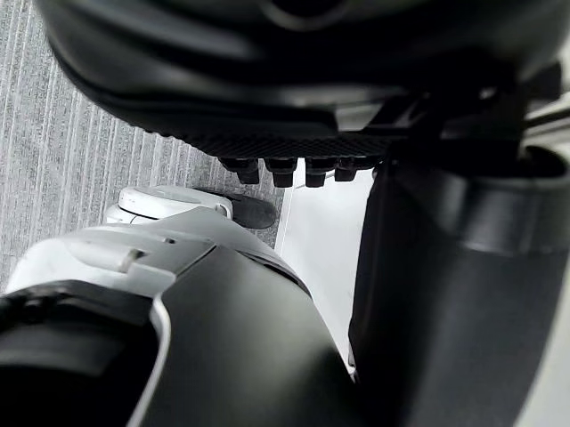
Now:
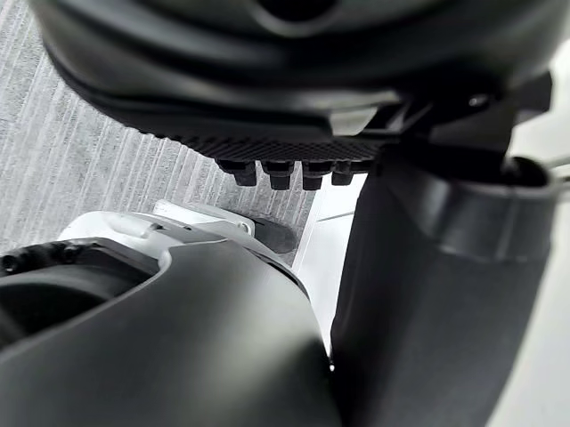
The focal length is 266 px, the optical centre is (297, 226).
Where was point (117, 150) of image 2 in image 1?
[65, 137]
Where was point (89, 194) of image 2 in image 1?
[46, 189]
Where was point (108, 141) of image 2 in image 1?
[53, 128]
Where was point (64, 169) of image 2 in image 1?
[12, 166]
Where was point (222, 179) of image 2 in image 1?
[188, 155]
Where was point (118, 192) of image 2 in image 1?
[76, 183]
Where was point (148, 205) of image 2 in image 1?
[112, 194]
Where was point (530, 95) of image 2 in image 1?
on the gripper
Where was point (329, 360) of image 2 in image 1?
on the gripper
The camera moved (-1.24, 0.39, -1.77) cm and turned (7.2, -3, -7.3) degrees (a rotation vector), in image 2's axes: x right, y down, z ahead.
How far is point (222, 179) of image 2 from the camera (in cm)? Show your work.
Same point in image 1: (188, 155)
Lens distortion: small
With the camera's turn undone = (188, 155) rotated by (-7.2, 3, 7.3) degrees = (214, 179)
Parallax in x = 214 - 222 = -8 px, too small to triangulate
Estimated depth ~ 61.1 cm
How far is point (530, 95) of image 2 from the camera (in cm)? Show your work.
Same point in image 1: it moves with the camera, so can't triangulate
Estimated depth ~ 5.2 cm
